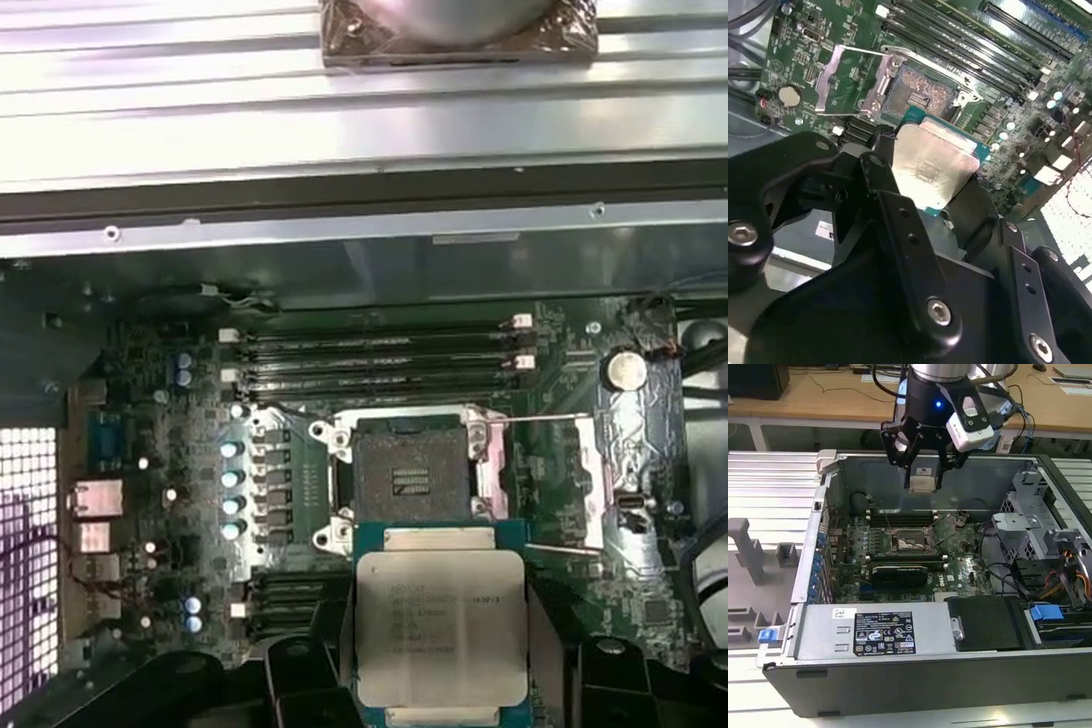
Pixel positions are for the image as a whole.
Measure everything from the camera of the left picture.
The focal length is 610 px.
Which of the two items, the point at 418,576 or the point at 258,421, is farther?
the point at 258,421

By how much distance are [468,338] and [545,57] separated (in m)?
0.173

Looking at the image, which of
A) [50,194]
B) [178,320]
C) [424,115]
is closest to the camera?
[50,194]

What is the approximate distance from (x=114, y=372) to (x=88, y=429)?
3.1 centimetres

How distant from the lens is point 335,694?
9.4 cm

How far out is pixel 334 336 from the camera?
0.320 metres

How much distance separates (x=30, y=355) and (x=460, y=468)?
0.643 ft

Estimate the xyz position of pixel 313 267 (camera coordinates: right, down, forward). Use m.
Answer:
(-0.020, -0.040, 0.256)

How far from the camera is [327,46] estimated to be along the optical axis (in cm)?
35.2

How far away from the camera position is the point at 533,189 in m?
0.169

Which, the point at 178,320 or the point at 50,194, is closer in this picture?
the point at 50,194

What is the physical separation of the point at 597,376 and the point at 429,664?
0.202 meters

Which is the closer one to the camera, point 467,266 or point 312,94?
point 467,266

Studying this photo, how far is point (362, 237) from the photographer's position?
17.4 cm

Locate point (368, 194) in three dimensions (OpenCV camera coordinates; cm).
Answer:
(0.1, -4.8, 17.2)

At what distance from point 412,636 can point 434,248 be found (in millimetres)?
134

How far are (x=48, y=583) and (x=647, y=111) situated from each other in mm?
393

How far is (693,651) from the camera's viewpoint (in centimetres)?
29.3

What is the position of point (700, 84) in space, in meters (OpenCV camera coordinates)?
(0.193, -0.160, 0.335)

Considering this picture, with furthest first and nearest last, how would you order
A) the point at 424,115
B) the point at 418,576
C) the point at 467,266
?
the point at 424,115
the point at 467,266
the point at 418,576

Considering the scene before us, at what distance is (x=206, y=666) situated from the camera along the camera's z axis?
0.349 ft

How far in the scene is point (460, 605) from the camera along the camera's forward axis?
0.152m

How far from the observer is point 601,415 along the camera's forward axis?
30.6 centimetres
